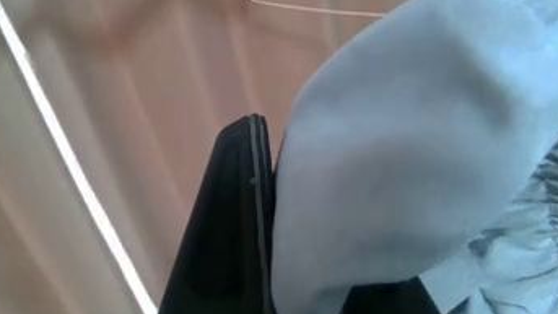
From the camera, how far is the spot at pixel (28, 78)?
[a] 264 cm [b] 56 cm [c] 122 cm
b
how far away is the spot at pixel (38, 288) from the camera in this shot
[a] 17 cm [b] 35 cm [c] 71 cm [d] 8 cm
c
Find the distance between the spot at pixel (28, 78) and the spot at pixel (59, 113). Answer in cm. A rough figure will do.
5 cm.
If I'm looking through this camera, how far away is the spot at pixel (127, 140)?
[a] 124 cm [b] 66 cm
b
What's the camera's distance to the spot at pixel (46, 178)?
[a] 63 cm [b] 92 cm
a
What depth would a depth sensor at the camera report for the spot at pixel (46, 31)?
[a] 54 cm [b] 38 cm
a
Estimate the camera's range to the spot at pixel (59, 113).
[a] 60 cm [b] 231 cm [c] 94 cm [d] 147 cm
a
